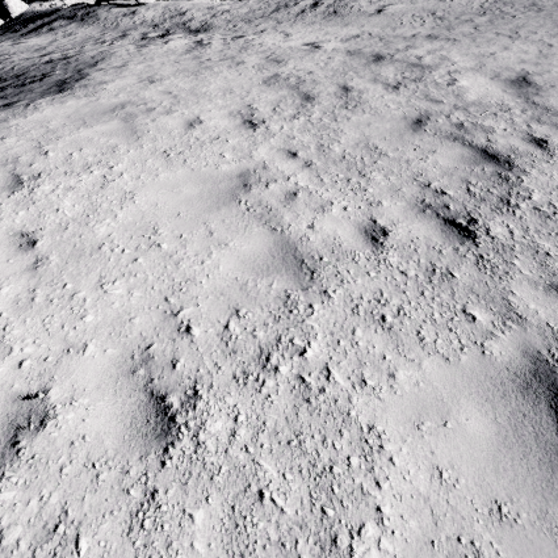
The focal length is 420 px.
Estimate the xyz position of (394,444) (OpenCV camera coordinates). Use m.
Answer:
(0.83, 1.20, 3.33)

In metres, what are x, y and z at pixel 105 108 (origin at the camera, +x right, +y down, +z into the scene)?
(-3.54, -3.50, 7.99)

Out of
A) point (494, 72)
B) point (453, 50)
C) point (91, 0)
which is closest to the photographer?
point (494, 72)

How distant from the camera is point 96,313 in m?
4.03

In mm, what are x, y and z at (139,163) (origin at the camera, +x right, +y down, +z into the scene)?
(-2155, -1794, 6158)

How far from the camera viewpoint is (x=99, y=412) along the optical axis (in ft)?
10.9

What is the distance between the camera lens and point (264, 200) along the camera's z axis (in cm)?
561

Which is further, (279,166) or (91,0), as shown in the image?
(91,0)

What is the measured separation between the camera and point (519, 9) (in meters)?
16.9

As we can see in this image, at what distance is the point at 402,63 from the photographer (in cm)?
1147

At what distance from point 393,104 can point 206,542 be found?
27.7 ft

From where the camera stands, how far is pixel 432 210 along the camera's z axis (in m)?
5.68

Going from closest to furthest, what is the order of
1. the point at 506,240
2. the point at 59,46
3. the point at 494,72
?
the point at 506,240
the point at 494,72
the point at 59,46

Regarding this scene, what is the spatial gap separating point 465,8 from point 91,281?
21.3 metres

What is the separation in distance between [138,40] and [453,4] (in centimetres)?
1501

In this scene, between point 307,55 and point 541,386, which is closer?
point 541,386

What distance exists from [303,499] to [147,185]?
439cm

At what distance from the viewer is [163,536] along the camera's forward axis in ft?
9.12

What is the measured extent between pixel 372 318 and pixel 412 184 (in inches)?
112

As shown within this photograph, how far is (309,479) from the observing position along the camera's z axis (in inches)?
122

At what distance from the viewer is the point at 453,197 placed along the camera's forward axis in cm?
591

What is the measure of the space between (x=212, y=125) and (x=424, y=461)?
6279 millimetres

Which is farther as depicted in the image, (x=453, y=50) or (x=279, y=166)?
(x=453, y=50)
